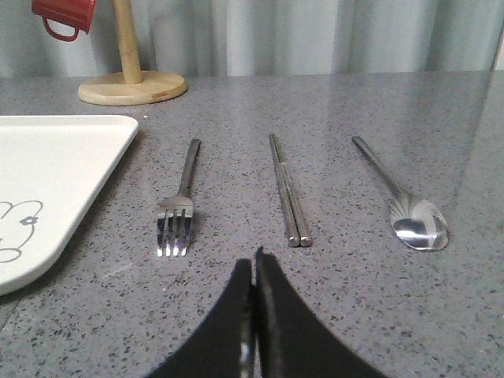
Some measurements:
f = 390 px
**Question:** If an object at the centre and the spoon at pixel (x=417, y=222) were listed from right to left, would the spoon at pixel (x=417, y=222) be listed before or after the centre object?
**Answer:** Before

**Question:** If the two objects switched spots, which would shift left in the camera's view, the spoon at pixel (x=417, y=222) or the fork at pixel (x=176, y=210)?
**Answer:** The spoon

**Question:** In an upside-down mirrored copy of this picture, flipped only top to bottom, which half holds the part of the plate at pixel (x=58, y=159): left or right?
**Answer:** Left

